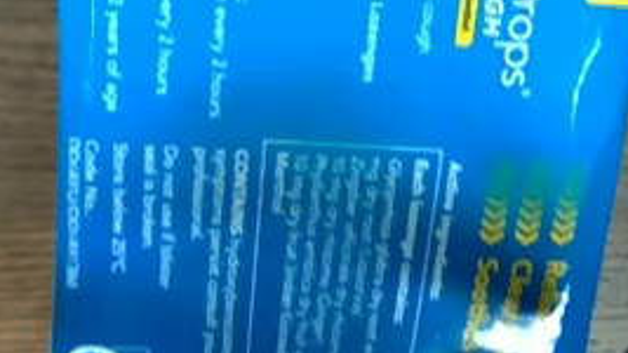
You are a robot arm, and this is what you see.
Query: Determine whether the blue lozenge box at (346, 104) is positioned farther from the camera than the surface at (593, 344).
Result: no
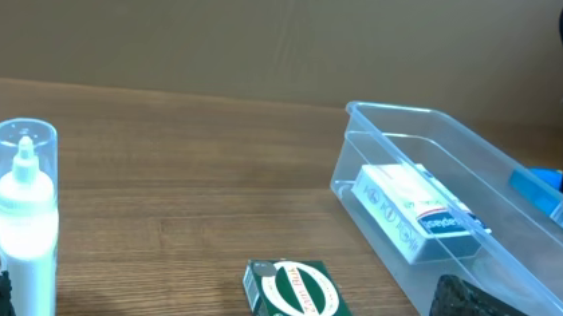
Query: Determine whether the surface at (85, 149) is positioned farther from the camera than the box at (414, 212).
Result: yes
